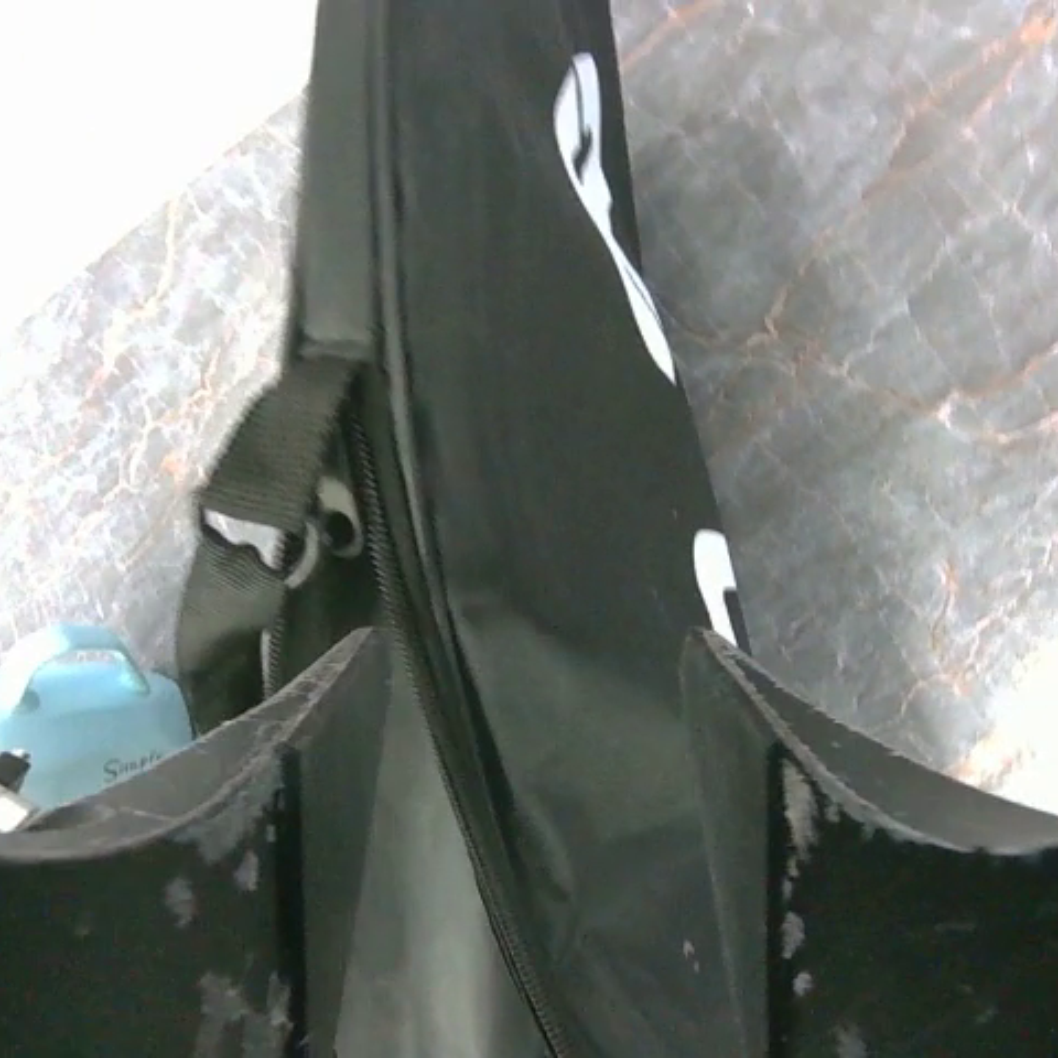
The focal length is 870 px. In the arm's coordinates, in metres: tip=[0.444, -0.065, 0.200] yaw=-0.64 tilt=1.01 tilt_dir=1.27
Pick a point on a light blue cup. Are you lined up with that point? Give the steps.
Light blue cup: at (71, 706)
Where the gripper would land if lowered vertically: (779, 612)
Gap right in the picture ~ -0.300 m
Gap up in the picture ~ -0.044 m
Picture right, in the arm's axes = (cos(yaw), sin(yaw)) = (cos(-0.64), sin(-0.64)) = (0.802, -0.597)
Picture up, in the arm's axes = (-sin(yaw), cos(yaw)) = (0.597, 0.802)
Move = gap right * picture right + gap up * picture up = -0.300 * (0.802, -0.597) + (-0.044) * (0.597, 0.802) = (-0.267, 0.144) m
New position = tip + move = (0.444, -0.065) + (-0.267, 0.144) = (0.177, 0.079) m
Length of the move = sqrt((-0.267)**2 + 0.144**2) = 0.303 m
Lined up (within 0.02 m)? 0.303 >= 0.02, so no
